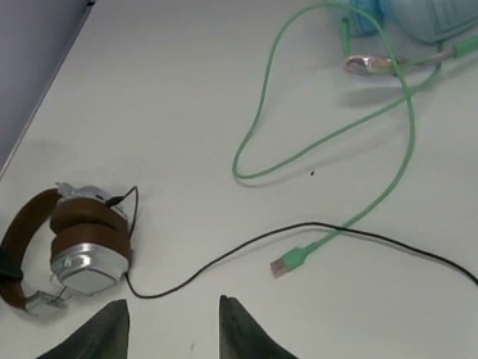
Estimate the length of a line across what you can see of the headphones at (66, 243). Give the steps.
Physical size ≈ 13.1 cm
Opposite edges: (61, 308), (72, 187)
Size in pixels = √((72 - 61)² + (308 - 187)²) = 121 px
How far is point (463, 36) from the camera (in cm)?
41.8
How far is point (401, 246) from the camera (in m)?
0.385
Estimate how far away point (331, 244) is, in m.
0.416
